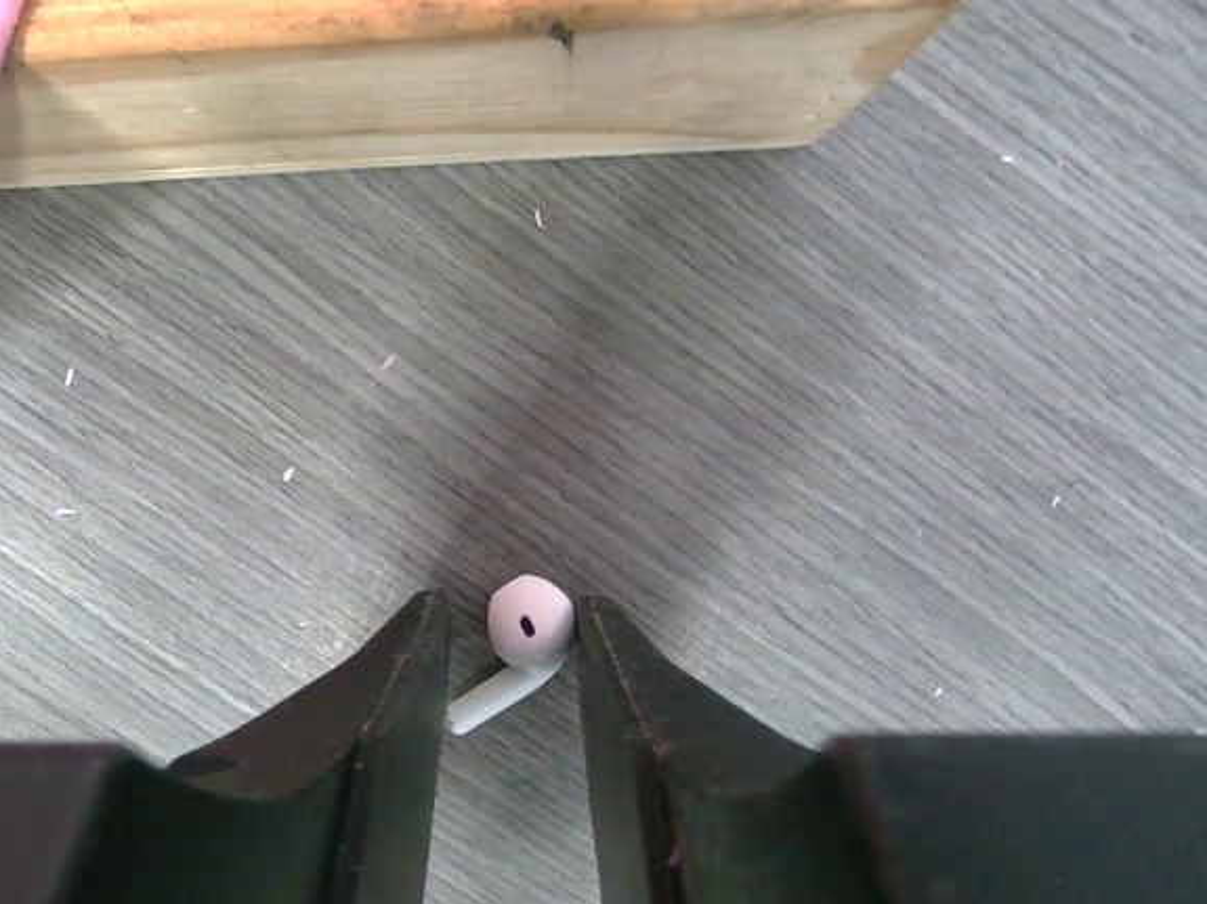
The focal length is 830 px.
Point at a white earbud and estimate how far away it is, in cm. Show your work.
Location: (527, 609)
Edges: (496, 714), (546, 582)
Size in pixels = √((546 - 496)² + (714 - 582)²) = 141 px
Actual size ≈ 2.7 cm
Distance from the camera = focal length · actual size / size in pixels = 830 · 2.7 / 141 = 15.9 cm
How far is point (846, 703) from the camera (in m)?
0.153
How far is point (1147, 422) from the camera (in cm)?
14.4
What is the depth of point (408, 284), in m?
0.143
